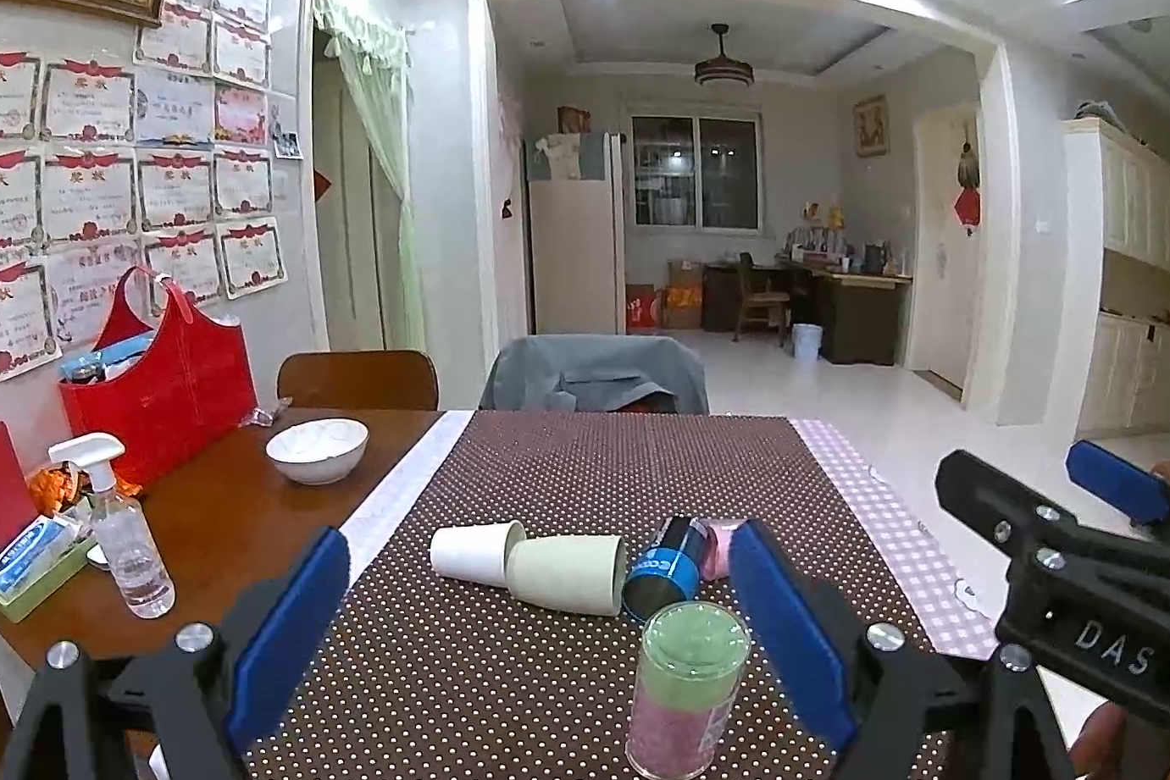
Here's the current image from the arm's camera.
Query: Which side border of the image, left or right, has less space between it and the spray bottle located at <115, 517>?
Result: Left.
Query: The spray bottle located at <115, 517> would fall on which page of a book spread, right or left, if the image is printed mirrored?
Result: Right.
